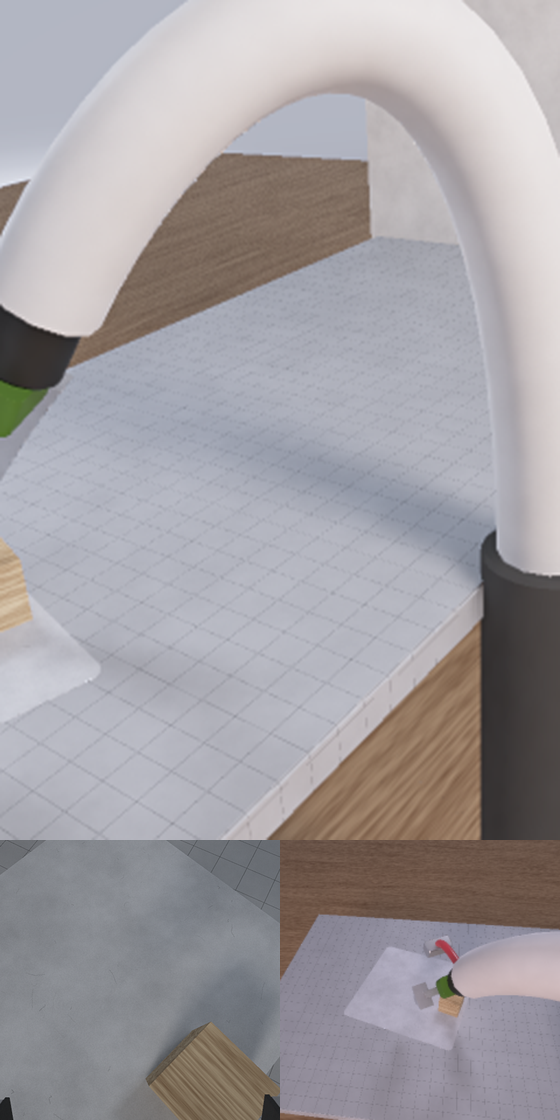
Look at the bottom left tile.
Input: What distance is there between pixel (41, 920) and the cube seen at (211, 1079) (centimetres)?
Output: 17.9
Input: For my depth test, please say which of the cube seen at (211, 1079) and pixel (3, 941) is the farther object.
Output: pixel (3, 941)
Input: i need the depth for pixel (63, 1098)
I need it in centimetres.
Output: 17.3
Input: How far is pixel (59, 973) from where the picture was taken (centimetres)?
Output: 20.0
Input: How much is the distance from pixel (46, 929) to pixel (59, 973) (centimetres)?
Output: 4.2
